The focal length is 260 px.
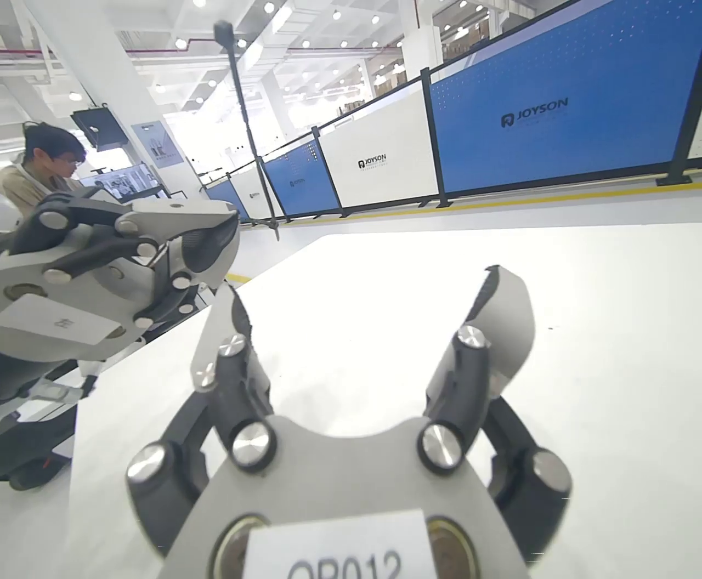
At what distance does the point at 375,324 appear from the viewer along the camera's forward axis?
1.021 ft

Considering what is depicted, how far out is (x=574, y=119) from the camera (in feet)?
5.337

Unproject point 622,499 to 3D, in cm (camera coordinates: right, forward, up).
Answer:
(14.1, 12.9, -11.9)

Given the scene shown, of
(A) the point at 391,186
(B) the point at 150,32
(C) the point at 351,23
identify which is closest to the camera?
(A) the point at 391,186

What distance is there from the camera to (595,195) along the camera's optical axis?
161.5 cm

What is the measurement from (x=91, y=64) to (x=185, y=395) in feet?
19.370

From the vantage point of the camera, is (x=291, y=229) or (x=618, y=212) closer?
(x=618, y=212)

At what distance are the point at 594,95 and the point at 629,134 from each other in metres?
0.324

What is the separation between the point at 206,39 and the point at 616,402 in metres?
9.161

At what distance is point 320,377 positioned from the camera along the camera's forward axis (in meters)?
0.266

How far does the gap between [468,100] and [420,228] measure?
3.342 ft

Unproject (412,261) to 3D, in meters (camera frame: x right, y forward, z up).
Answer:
(0.096, 0.418, 0.024)

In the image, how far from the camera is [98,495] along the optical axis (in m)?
0.220

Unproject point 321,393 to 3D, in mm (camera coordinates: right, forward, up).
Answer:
(-34, 248, -119)

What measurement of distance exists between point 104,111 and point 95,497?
19.138ft

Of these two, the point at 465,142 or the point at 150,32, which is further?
the point at 150,32

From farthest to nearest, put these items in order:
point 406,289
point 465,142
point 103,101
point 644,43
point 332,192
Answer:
point 103,101, point 332,192, point 465,142, point 644,43, point 406,289

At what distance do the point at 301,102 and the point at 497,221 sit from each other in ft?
23.330

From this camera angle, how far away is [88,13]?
340.2 centimetres

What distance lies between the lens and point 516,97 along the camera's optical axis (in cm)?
173.1

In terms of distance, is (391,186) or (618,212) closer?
(618,212)

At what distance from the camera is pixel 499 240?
1.262 feet

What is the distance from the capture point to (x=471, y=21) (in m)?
6.856
